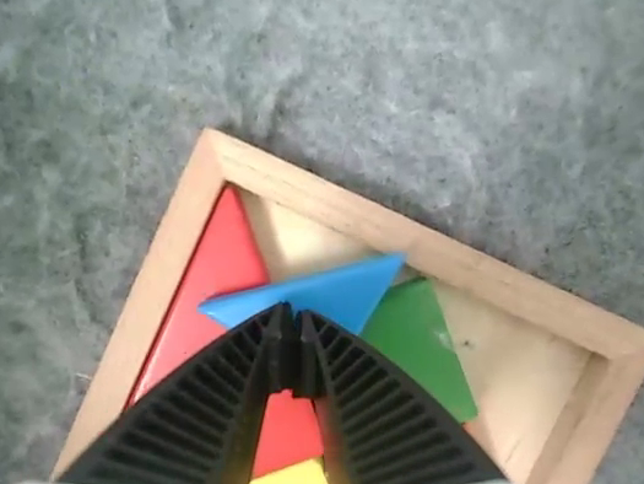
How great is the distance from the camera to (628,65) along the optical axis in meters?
0.132

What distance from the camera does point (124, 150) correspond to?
0.140 m

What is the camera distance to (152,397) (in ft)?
0.307

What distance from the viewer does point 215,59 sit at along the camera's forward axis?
0.137 m

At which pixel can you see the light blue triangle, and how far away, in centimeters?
[326, 289], 12.4 centimeters

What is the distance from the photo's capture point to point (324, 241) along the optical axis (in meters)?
0.139

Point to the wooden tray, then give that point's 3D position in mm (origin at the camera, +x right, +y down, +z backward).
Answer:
(483, 277), at (39, 8, -131)

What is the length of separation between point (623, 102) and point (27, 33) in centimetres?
14.7

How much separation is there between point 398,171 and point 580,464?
0.085 m

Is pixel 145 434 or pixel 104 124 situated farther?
pixel 104 124

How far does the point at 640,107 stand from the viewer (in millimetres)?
133

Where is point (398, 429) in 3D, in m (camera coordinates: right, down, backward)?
(0.012, 0.030, -0.089)

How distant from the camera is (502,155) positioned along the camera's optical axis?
13.6cm

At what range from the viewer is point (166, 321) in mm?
135

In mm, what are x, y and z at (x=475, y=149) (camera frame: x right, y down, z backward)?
(38, -23, -136)

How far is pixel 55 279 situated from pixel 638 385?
14.8 cm
